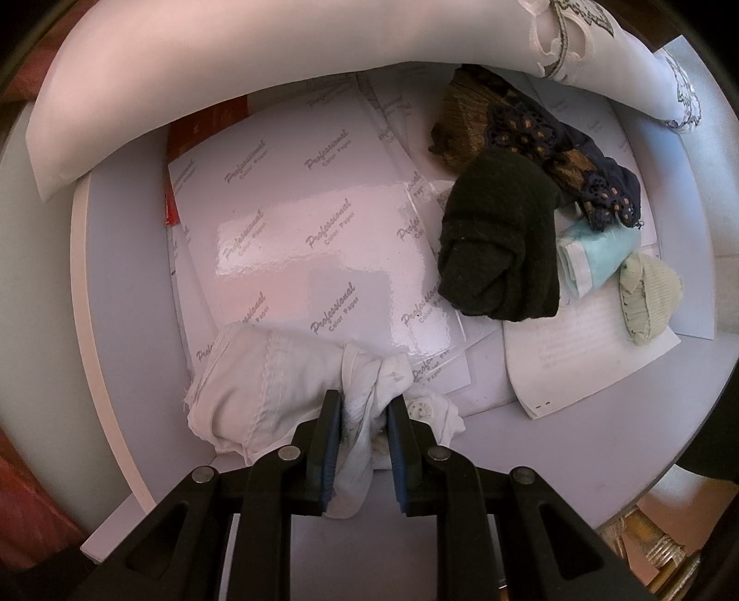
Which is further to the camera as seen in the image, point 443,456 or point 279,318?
point 279,318

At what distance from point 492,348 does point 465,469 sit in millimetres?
109

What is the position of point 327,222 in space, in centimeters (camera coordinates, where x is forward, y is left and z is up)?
(15.1, 2.0, 5.4)

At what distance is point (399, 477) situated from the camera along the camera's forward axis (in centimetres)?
7.0

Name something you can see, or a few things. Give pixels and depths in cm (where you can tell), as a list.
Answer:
- plain printed sheet [587, 351]
- red booklet [202, 124]: 14.4 cm
- white tabletop [577, 462]

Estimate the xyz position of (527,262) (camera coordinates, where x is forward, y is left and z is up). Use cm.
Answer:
(11.6, -7.8, 2.7)

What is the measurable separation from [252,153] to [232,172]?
18mm

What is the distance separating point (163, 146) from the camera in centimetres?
14.0

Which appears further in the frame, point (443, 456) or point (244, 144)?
point (244, 144)

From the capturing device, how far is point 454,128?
13.1 cm

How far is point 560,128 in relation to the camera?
10.4 centimetres

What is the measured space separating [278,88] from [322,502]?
0.760ft

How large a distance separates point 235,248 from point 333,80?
137 mm

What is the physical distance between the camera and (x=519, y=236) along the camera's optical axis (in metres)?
0.110

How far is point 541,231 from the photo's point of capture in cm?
10.8

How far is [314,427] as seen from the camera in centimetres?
9.2

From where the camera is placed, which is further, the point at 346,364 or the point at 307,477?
the point at 346,364

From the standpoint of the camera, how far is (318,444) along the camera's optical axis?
0.259ft
